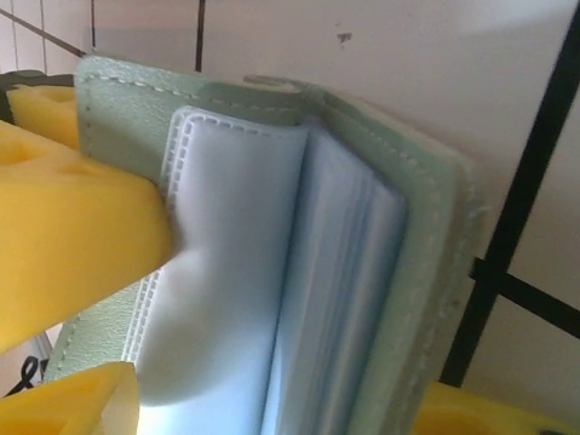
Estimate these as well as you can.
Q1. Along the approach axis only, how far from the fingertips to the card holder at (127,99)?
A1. Approx. 1.1 centimeters.

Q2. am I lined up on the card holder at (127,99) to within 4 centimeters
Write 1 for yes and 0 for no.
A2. 0

